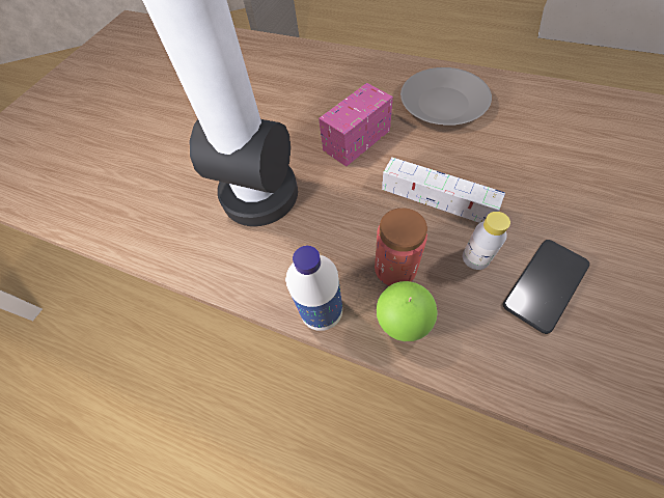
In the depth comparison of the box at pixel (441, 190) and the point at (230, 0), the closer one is the box at pixel (441, 190).
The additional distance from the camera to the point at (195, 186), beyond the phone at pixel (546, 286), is 0.16 m.
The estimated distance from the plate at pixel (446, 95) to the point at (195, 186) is 0.54 m.
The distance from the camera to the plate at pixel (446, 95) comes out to 0.73 m.
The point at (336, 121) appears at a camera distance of 0.61 m.
